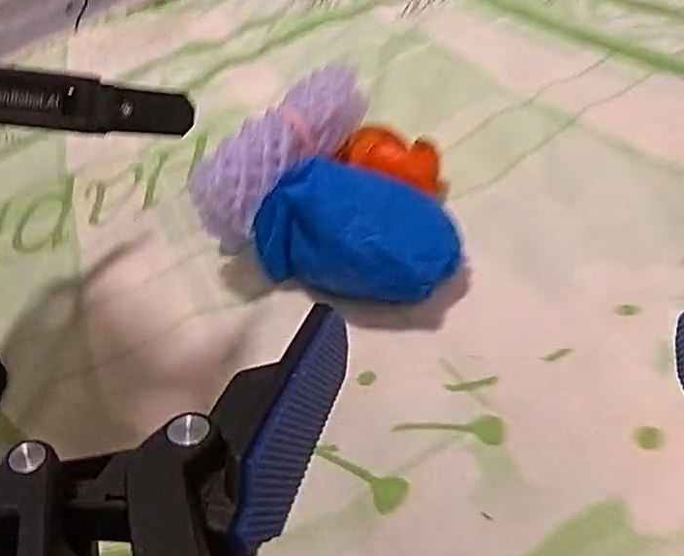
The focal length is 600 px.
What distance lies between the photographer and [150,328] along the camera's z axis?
0.294m

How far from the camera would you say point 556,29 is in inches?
17.60

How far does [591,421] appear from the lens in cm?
19.9

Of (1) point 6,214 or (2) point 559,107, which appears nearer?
(2) point 559,107

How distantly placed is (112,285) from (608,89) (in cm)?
34.5

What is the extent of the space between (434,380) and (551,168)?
0.520ft

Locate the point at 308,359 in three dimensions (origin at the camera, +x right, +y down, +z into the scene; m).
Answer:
(-0.006, 0.015, 0.107)

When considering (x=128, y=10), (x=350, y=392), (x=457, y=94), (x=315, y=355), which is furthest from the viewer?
(x=128, y=10)

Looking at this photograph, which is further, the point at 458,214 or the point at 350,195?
the point at 458,214

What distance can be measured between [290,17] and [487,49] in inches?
9.40

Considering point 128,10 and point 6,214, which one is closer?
point 6,214

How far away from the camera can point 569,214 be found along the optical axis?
0.291 m

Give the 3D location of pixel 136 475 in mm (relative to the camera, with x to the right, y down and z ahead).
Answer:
(-32, 30, 81)

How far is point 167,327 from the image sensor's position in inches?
11.54

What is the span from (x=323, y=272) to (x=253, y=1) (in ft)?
1.676

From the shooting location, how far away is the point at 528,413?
0.697 feet

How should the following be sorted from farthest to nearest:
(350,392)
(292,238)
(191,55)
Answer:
(191,55)
(292,238)
(350,392)

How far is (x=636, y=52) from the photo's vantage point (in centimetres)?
38.9

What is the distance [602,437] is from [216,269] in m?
0.211

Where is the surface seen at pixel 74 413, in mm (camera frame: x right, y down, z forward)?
(-131, 68, 261)

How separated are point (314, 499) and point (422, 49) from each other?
37.8 centimetres

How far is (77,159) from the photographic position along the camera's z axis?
446mm

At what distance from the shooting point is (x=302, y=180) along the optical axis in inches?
10.84
